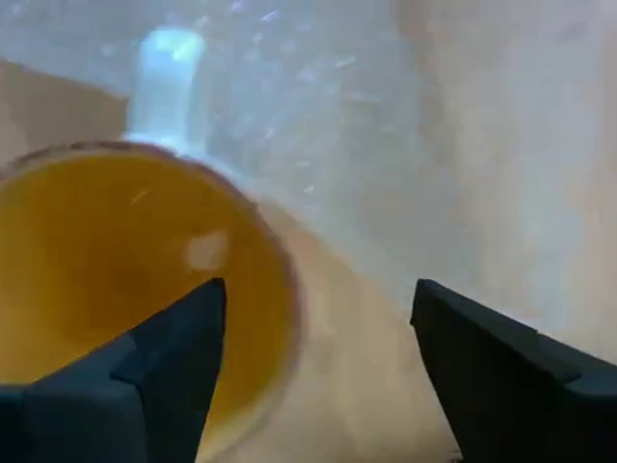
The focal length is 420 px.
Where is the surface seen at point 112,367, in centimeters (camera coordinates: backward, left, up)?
(-6.0, 2.9, -2.0)

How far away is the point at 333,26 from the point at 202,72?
59mm

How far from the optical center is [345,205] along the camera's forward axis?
0.642 feet

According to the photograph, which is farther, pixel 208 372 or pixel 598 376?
pixel 208 372

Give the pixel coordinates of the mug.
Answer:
(103,283)

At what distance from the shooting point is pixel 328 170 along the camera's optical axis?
190 millimetres

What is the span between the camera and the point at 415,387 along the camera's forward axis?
22.6cm

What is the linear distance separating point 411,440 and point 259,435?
0.087m

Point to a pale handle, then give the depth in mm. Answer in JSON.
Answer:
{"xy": [167, 84], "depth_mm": 169}

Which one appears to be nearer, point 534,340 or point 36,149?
point 534,340

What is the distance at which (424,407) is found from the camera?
9.07 inches

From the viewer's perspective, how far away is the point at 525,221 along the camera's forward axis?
8.51 inches

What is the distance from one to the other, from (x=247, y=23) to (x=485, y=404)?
160 mm

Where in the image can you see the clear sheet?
[399, 116]

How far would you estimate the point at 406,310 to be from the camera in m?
0.215

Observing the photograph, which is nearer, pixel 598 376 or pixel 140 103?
pixel 598 376

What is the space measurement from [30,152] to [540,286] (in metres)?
0.254

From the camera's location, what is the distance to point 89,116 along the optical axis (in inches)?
6.53

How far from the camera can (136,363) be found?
0.201 ft

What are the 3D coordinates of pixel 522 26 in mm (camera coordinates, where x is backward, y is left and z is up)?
(-193, -98, 94)
